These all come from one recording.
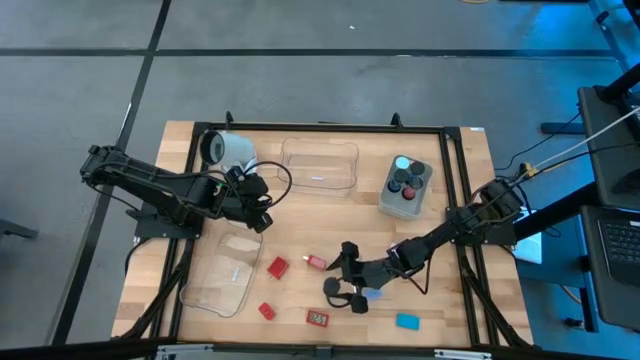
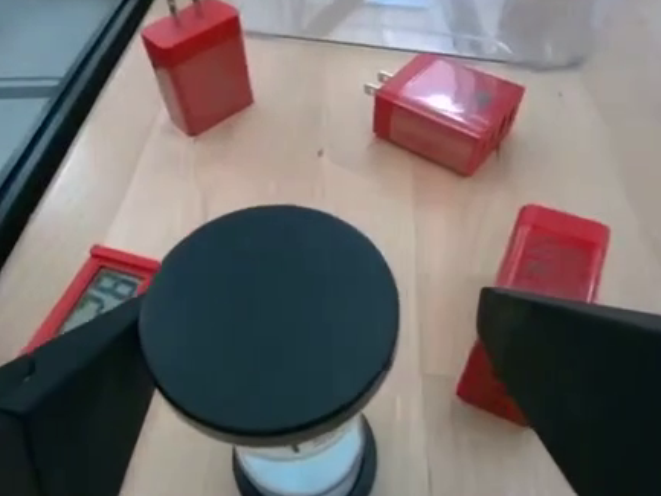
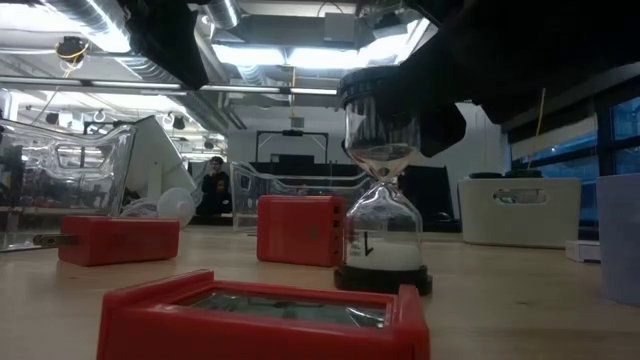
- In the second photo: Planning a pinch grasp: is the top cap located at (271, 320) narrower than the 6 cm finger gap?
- Yep.
